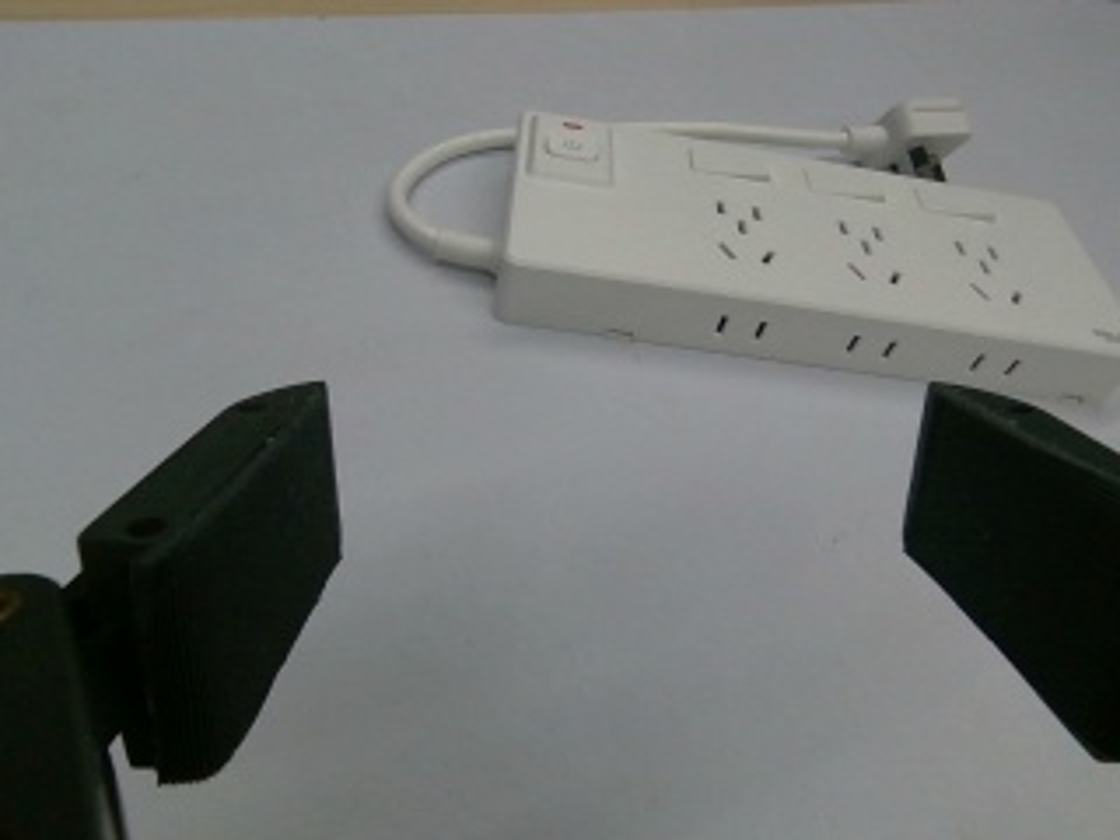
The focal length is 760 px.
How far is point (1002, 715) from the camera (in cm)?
18.7
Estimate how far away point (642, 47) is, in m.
0.377
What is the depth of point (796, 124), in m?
0.353
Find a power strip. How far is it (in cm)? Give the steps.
Pixel: (691, 243)
Edge pixels: (509, 215), (1115, 302)
Size in pixels = √((1115 - 509)² + (302 - 215)²) = 612 px
True size ≈ 21.0 cm
Depth = focal length · true size / size in pixels = 760 · 21.0 / 612 = 26.1 cm
